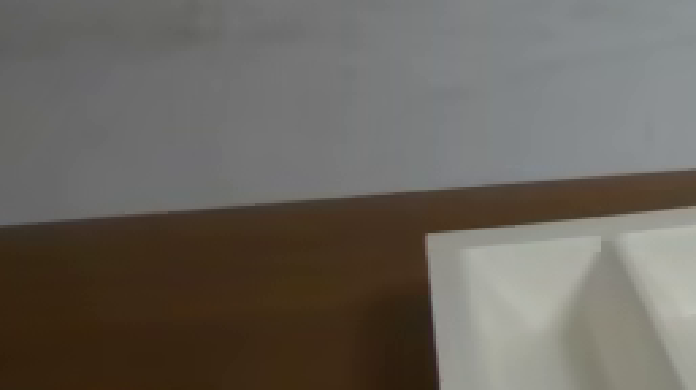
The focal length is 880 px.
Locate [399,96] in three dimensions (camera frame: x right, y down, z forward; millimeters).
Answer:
(36, -64, 594)

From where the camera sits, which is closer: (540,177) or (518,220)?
(518,220)

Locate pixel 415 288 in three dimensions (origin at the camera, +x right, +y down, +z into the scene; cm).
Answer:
(3.9, 5.3, 49.6)

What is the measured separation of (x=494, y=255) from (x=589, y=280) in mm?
49

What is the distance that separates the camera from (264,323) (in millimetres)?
486

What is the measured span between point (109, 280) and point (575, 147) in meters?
0.31

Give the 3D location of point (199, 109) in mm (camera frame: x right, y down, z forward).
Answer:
(-93, -53, 611)

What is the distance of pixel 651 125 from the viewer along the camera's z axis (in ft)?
1.91

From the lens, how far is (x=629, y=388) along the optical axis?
372 mm

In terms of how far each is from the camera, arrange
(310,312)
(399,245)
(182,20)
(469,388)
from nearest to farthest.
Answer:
(469,388) → (310,312) → (399,245) → (182,20)

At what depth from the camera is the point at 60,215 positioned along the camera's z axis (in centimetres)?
64.9

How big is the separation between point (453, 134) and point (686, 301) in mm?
220

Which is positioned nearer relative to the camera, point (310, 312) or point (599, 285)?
point (599, 285)

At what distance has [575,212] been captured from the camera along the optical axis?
0.56 m

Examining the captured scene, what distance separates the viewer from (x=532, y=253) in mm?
426

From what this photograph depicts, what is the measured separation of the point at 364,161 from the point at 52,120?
0.658 feet

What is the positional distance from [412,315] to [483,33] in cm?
20.4

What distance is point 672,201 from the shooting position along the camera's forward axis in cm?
54.7

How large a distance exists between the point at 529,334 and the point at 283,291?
0.498ft

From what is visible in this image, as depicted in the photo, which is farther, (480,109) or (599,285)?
(480,109)

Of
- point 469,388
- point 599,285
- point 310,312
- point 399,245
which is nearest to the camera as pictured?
point 469,388

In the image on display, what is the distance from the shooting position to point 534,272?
1.406 feet

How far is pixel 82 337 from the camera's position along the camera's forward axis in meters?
0.50
